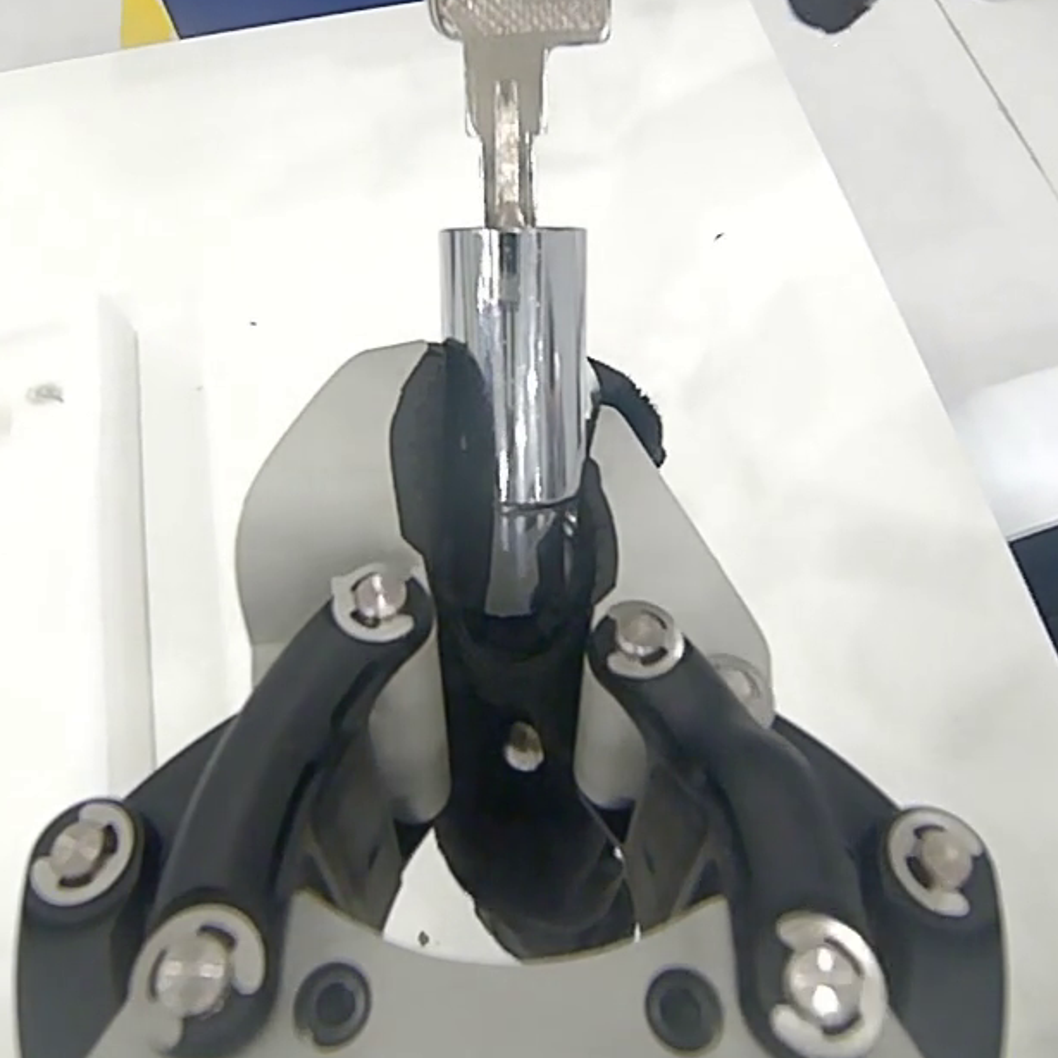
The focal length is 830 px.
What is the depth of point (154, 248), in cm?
46.5
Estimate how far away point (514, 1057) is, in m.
0.06
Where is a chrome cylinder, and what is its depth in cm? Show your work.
Location: (512, 288)
Endpoints: (512, 230), (525, 611)
Size in the image = √((525 - 512)² + (611 - 230)²) = 381 px
Actual size ≈ 5.1 cm
Distance = focal length · actual size / size in the image = 830 · 5.1 / 381 = 11.1 cm
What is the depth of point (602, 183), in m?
0.48
